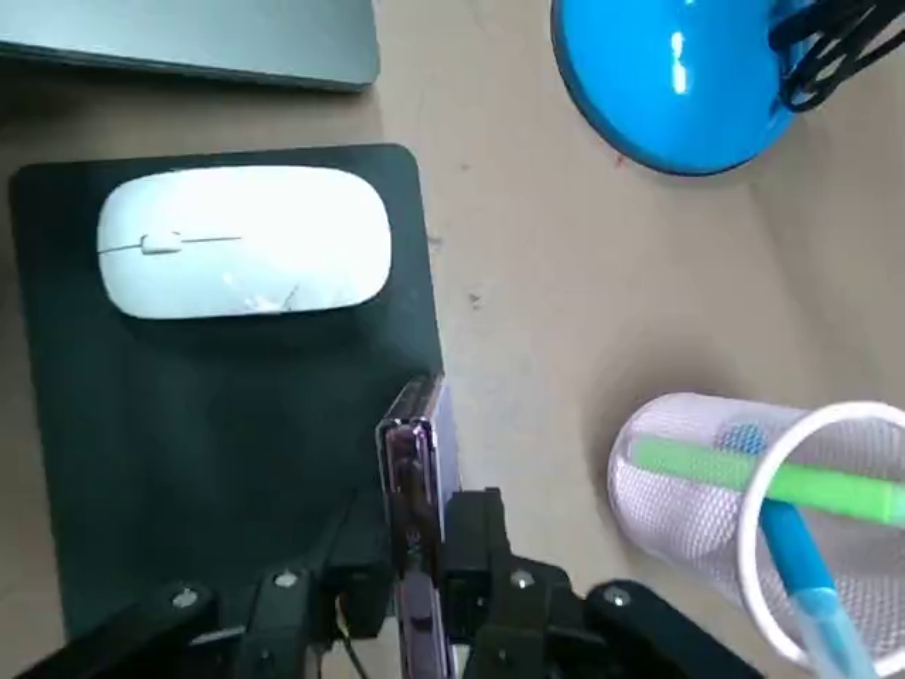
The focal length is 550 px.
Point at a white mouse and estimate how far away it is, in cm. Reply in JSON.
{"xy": [212, 241], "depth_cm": 20.5}
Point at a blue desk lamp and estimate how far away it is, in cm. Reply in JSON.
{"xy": [689, 84], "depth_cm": 26.8}
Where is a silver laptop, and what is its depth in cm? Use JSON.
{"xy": [308, 43], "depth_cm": 20.6}
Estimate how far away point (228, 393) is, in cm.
22.8
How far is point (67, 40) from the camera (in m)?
0.167
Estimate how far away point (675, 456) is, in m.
0.219
